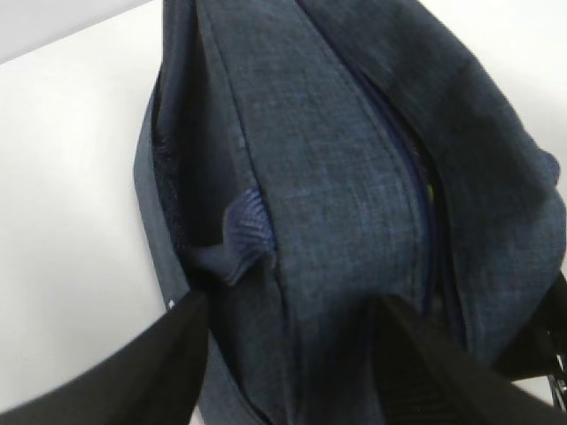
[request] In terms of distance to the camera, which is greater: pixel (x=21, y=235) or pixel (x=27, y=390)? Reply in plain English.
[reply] Pixel (x=21, y=235), I'd say.
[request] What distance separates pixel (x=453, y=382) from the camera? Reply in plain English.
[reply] That's 7.6 centimeters.
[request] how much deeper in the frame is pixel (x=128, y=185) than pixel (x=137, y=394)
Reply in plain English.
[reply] It's 29.2 centimeters deeper.
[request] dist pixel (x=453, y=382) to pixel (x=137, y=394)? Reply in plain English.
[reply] ~5.2 centimeters
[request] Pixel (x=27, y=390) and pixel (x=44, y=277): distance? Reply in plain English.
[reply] Roughly 7.5 centimeters in a straight line.
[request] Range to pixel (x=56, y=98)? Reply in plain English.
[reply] Close to 40.7 centimeters.
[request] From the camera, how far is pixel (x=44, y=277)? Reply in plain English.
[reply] 31.4 centimeters, roughly.
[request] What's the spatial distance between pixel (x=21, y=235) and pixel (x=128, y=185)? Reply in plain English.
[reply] approx 8.5 centimeters
